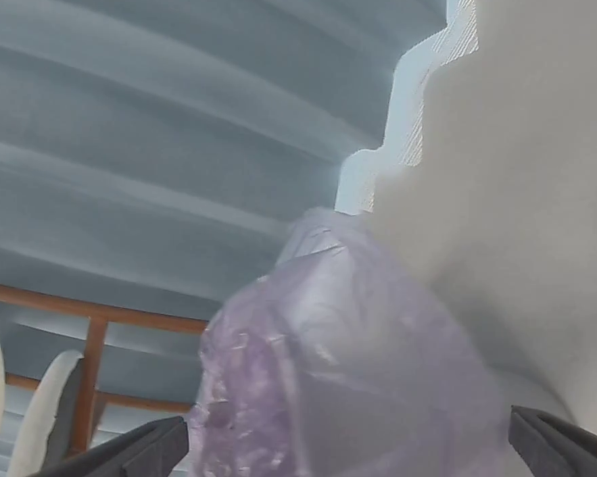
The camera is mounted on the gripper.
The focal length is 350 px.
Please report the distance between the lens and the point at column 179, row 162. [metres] Approx. 0.531 metres.
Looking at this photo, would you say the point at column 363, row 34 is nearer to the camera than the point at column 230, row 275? Yes.
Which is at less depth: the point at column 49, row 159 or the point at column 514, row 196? The point at column 514, row 196.
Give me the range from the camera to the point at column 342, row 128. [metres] Approx. 0.516 metres.
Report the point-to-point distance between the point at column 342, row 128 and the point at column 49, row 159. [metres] Approx. 0.436 metres.
